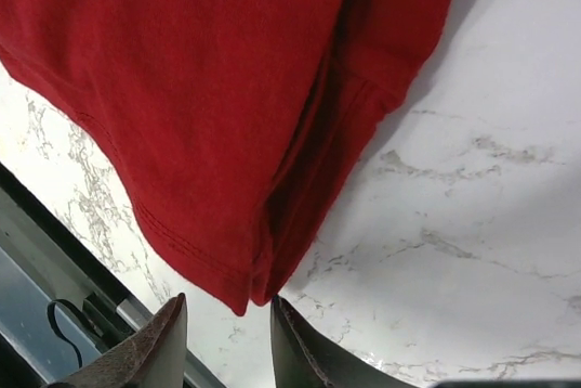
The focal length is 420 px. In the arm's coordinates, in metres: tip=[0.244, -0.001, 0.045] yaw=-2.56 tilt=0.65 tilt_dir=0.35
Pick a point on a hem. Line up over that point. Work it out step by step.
Hem: pixel (239, 300)
Going straight down, the gripper lands at: (239, 299)
Error right in the picture: about 0.000 m
Error up in the picture: about -0.001 m
Picture right, in the arm's axes = (cos(yaw), sin(yaw)) = (cos(-2.56), sin(-2.56)) = (-0.836, -0.549)
Picture up, in the arm's axes = (-sin(yaw), cos(yaw)) = (0.549, -0.836)
Move = error right * picture right + error up * picture up = 0.000 * (-0.836, -0.549) + (-0.001) * (0.549, -0.836) = (-0.001, 0.001) m
New position = tip + move = (0.244, -0.001) + (-0.001, 0.001) = (0.243, 0.000) m
Distance to move = sqrt((-0.001)^2 + 0.001^2) = 0.001 m
Lined up already (within 0.02 m)? 0.001 < 0.02, so yes
